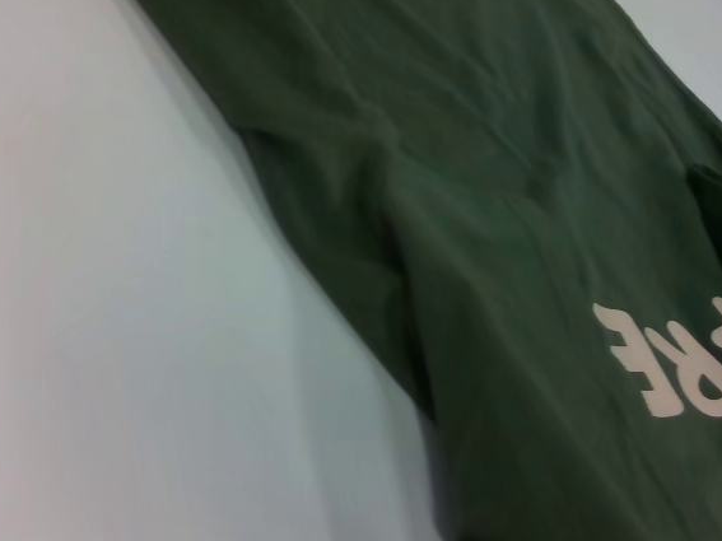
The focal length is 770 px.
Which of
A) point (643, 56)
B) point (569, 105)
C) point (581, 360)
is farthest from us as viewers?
point (643, 56)

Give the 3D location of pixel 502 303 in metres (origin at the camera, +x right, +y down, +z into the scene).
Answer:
(0.053, 0.012, 0.291)

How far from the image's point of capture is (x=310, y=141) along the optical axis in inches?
10.77

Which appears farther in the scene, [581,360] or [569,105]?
[569,105]

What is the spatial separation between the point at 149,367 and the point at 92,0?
151 mm

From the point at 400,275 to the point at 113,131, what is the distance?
104mm

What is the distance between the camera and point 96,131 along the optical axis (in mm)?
245

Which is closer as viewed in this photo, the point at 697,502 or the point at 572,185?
the point at 697,502

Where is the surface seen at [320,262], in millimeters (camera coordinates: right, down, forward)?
(-14, -3, 260)

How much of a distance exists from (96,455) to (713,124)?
51.2cm

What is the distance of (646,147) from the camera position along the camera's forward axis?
18.95 inches

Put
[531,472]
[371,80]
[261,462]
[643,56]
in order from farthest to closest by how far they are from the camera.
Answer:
[643,56], [371,80], [531,472], [261,462]

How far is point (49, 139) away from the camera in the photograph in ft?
0.764

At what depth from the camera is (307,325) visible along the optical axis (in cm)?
24.5

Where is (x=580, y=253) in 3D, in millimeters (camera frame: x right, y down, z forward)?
(100, -8, 354)

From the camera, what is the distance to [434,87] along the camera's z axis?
383mm

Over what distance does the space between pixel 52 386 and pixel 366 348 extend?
3.96 inches

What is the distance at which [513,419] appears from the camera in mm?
241

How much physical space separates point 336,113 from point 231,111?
38mm

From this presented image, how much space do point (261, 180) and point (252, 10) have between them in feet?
0.230

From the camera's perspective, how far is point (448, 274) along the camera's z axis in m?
0.257

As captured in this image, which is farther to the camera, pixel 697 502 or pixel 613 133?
pixel 613 133

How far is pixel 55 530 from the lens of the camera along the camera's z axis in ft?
0.551
